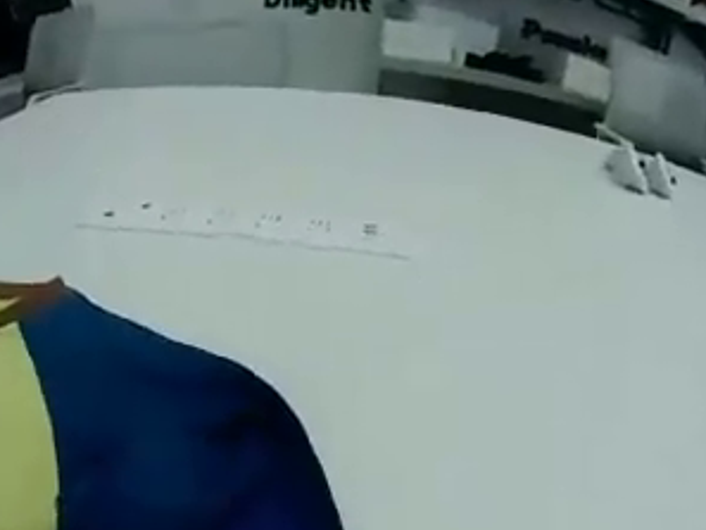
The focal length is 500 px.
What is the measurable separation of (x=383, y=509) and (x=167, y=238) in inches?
10.68

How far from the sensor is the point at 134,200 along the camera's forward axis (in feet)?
1.43

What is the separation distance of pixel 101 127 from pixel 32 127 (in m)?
0.16

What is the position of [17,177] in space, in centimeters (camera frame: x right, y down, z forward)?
(-38.6, -11.9, 49.1)

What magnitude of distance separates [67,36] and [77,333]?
2.12 m

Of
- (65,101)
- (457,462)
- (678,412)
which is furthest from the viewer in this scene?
(65,101)

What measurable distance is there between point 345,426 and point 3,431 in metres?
0.17

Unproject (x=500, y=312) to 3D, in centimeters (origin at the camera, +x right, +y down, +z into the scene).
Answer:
(10.1, 3.0, 33.3)

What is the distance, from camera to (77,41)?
176.2cm

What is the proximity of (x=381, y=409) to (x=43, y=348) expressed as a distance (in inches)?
7.65

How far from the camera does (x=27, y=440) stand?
192 mm

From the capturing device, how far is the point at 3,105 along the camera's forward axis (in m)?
1.78

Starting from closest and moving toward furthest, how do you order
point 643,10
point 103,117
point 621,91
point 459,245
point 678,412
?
point 678,412 → point 459,245 → point 103,117 → point 621,91 → point 643,10

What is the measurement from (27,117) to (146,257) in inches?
25.64

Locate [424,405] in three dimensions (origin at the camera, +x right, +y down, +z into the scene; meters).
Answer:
(0.038, 0.071, 0.252)

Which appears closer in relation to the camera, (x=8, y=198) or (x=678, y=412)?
(x=678, y=412)

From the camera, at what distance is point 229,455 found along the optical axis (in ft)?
0.65

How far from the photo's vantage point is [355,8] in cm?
227.9

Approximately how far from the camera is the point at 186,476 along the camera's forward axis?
0.18m

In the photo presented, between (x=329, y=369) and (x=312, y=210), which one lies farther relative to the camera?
(x=312, y=210)

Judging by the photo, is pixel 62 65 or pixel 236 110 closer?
pixel 236 110

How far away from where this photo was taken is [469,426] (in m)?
0.24

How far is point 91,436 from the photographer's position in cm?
19.9
